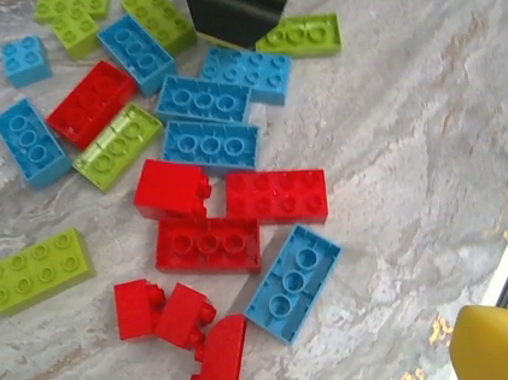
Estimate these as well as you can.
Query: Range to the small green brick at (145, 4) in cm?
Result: approximately 38.3 centimetres
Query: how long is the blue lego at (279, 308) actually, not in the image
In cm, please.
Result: approximately 6.4 centimetres
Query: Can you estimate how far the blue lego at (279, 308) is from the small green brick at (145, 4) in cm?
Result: approximately 25.5 centimetres
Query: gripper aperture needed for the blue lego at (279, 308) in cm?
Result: approximately 3.1 centimetres
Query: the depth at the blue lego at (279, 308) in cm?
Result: approximately 27.6 centimetres
